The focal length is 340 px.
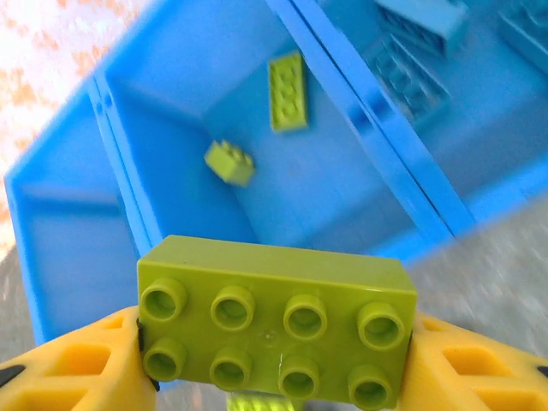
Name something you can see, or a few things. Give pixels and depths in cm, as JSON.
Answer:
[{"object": "yellow-green lego", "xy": [276, 330], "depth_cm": 7.6}]

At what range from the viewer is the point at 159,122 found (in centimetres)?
28.2

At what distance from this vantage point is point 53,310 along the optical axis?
0.918ft

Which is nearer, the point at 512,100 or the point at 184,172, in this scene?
the point at 512,100

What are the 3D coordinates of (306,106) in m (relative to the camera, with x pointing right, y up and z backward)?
(0.024, 0.081, -0.282)

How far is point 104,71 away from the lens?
0.257 metres

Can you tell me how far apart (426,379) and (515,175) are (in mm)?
157

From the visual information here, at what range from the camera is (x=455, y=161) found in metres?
0.233

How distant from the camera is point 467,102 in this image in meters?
0.232

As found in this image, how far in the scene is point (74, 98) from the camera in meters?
0.273

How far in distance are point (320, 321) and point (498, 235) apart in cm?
20.1

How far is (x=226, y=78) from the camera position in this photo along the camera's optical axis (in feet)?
1.036

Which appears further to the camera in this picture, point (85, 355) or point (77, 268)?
point (77, 268)

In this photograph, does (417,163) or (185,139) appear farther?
(185,139)

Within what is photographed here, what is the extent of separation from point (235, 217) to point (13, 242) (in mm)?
453

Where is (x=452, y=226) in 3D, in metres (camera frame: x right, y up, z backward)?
(0.092, -0.013, -0.176)

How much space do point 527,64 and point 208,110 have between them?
0.264m

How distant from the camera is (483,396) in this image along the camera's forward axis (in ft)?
0.185
